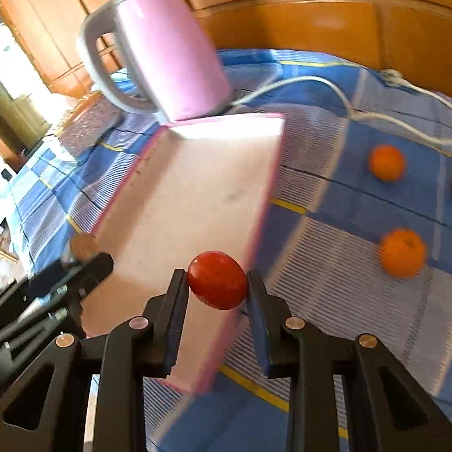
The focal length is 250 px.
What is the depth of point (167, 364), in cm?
6.5
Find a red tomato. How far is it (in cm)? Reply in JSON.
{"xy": [217, 280], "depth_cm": 10.6}
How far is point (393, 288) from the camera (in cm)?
15.1
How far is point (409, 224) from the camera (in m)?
0.175
